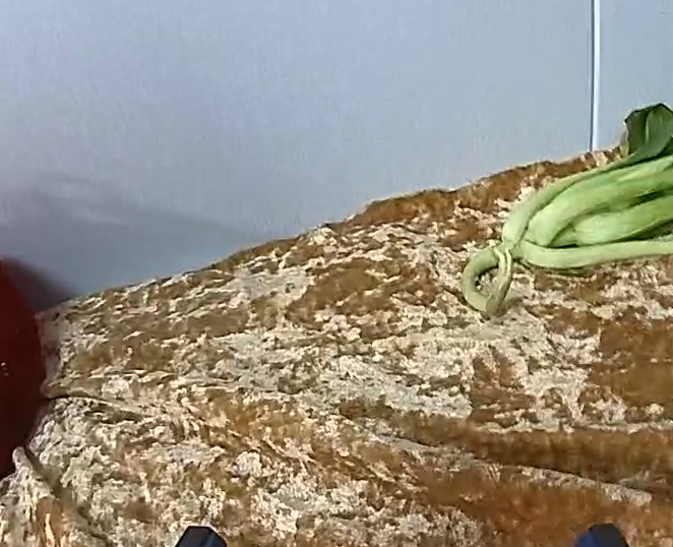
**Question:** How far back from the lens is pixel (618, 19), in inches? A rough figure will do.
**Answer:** 12 inches.

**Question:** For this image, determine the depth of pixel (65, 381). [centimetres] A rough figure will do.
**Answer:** 29 centimetres.

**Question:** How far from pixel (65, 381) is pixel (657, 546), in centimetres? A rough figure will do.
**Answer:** 27 centimetres.

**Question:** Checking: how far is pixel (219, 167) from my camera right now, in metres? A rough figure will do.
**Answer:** 0.34 metres.

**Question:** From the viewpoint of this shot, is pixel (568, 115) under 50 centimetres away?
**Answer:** Yes.

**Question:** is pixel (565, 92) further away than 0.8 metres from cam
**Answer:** No.

